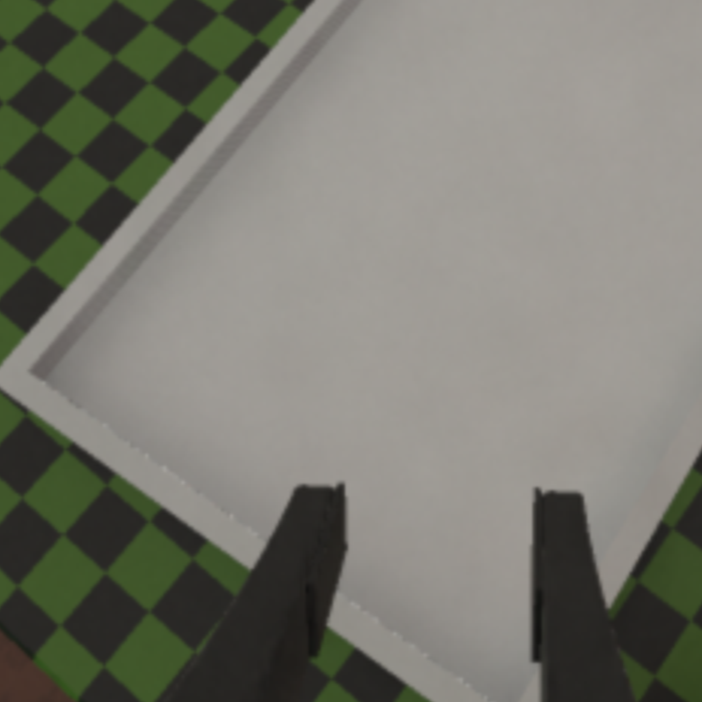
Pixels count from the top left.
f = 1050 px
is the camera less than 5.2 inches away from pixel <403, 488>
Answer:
No
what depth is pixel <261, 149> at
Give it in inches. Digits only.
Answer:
13.6
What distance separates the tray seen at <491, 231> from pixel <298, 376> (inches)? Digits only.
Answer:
2.9
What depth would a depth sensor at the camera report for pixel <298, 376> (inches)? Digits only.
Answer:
12.6
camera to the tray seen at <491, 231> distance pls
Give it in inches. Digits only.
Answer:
12.7
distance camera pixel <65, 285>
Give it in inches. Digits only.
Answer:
13.7
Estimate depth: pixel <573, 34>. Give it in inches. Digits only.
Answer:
13.3
